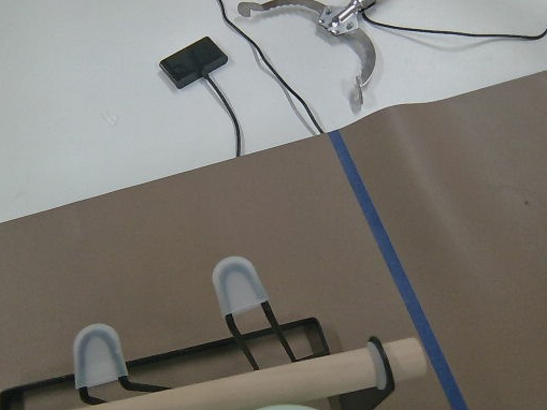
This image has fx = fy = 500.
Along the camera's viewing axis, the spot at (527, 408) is 0.333 m out.
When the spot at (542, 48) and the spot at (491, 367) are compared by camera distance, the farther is the spot at (542, 48).
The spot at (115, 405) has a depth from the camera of 0.172 m.
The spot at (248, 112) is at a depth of 0.596 m.
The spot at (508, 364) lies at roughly 0.347 m from the camera.
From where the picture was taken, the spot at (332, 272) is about 0.384 m away.
